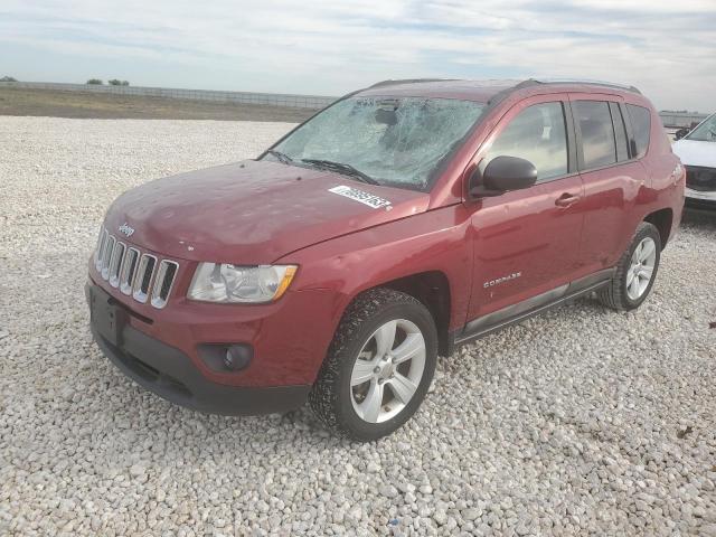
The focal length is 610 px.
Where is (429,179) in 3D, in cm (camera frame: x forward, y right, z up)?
(333, 38, 48)

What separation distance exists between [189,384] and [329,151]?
6.05 feet

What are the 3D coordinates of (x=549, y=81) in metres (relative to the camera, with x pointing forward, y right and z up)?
(4.21, 1.31, 1.28)

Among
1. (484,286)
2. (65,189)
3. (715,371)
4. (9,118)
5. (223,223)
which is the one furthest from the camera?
(9,118)

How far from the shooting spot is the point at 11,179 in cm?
963

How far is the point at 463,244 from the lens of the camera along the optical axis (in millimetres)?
3303

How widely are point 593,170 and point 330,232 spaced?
2374 millimetres

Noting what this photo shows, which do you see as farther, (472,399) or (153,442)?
(472,399)

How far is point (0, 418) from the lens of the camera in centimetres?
328

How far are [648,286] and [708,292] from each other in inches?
40.8

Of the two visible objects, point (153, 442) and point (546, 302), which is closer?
point (153, 442)

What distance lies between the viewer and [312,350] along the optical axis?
2.81 m

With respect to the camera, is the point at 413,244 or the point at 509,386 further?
the point at 509,386

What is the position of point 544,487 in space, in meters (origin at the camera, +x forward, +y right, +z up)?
(2.97, 0.90, -1.06)

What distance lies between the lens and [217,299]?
106 inches

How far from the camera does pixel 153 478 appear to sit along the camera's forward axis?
289 centimetres

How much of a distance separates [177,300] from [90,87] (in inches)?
2692

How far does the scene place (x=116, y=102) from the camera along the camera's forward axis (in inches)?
1416

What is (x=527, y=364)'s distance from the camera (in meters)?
4.24

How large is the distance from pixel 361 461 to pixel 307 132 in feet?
7.83

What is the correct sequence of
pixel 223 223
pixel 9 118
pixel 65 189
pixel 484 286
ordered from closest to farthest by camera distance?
1. pixel 223 223
2. pixel 484 286
3. pixel 65 189
4. pixel 9 118

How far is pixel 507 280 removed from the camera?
3.69 metres

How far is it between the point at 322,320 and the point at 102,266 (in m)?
1.30
